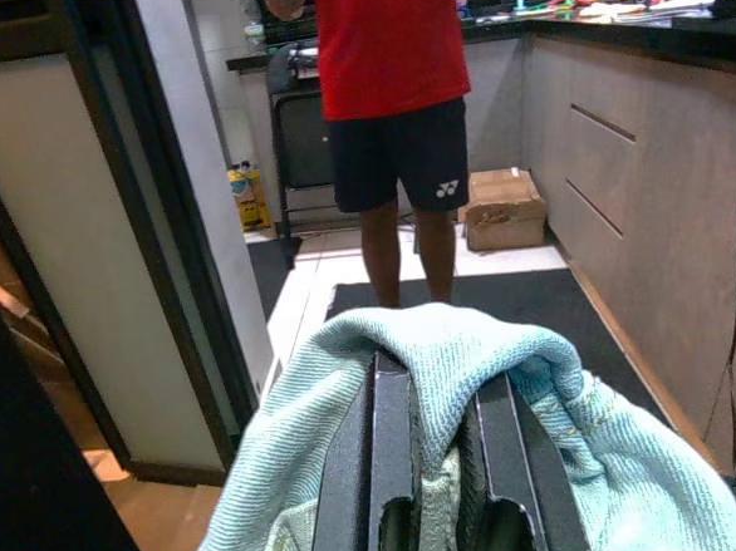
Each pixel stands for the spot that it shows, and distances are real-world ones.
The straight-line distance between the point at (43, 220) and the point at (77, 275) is 10.7 centimeters.
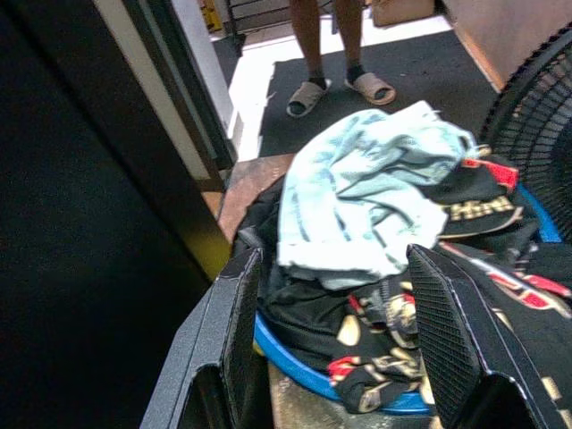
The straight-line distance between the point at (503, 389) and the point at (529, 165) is 45.5 centimeters.
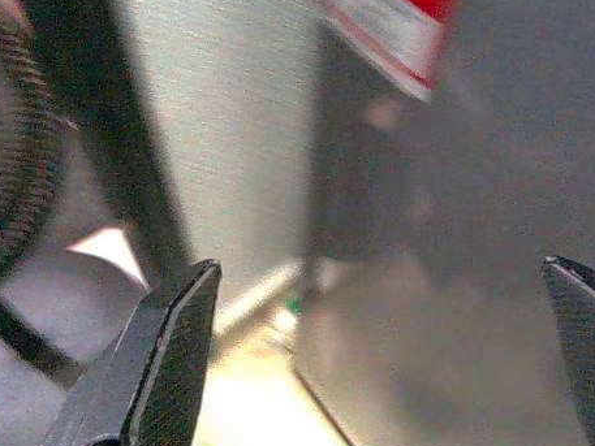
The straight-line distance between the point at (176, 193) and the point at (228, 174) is 6.2 centimeters.
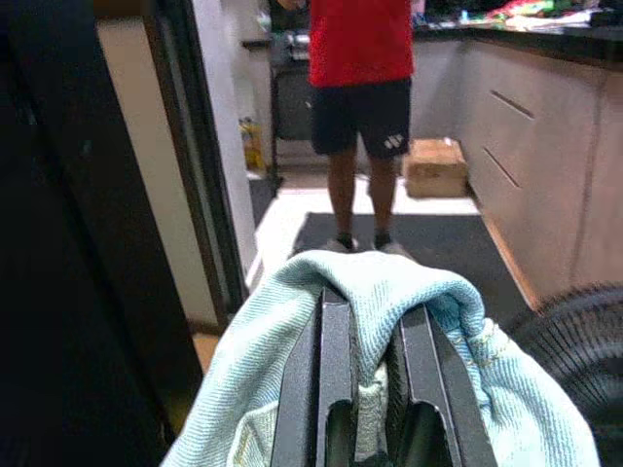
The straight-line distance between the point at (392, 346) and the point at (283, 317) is 4.0 centimeters.
